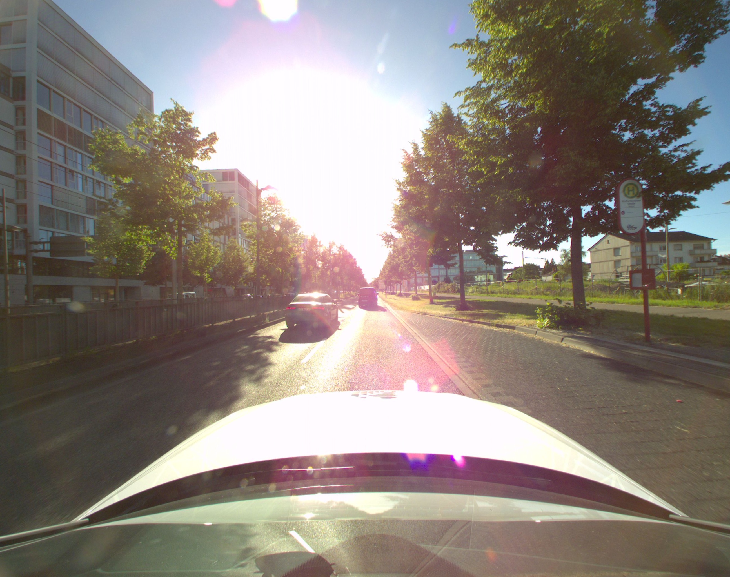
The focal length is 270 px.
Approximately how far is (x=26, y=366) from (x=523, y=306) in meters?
20.2

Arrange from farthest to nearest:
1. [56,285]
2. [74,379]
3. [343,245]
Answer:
[343,245], [56,285], [74,379]

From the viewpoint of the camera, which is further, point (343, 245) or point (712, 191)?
point (343, 245)

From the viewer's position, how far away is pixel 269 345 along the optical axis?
7996mm

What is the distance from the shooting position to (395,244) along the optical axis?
28.3 meters

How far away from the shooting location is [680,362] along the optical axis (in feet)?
14.1

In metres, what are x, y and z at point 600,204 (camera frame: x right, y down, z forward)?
(6.20, -2.18, 7.35)

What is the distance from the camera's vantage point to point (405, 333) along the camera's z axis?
380 inches

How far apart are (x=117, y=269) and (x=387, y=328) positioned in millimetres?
19509

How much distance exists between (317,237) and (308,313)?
65.2ft

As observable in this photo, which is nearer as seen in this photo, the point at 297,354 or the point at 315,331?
the point at 297,354

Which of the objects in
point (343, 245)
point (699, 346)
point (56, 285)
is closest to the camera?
point (699, 346)

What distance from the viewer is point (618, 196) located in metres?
5.87

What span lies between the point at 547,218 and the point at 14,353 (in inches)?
517

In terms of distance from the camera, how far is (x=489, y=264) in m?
18.3

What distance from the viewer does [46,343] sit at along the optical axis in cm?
443

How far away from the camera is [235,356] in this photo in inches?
255

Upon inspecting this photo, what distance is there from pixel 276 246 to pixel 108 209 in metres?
10.2

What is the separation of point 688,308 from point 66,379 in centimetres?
2201

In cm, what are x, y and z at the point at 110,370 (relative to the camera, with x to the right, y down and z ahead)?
(-474, 150, 498)

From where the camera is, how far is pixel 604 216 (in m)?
7.18

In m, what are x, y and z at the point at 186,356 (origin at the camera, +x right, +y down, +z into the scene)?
(-4.41, 1.65, 6.55)

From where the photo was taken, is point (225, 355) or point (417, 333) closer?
point (225, 355)
